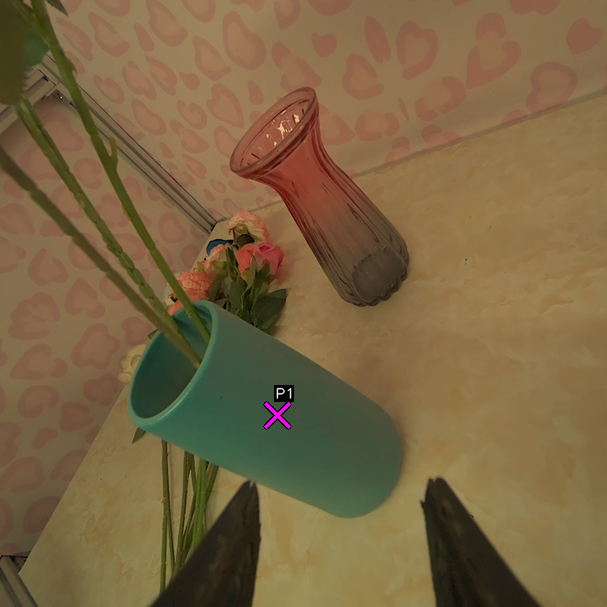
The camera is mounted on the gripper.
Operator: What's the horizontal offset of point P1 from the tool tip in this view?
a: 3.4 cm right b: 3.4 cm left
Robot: b
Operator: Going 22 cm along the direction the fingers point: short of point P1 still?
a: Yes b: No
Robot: b
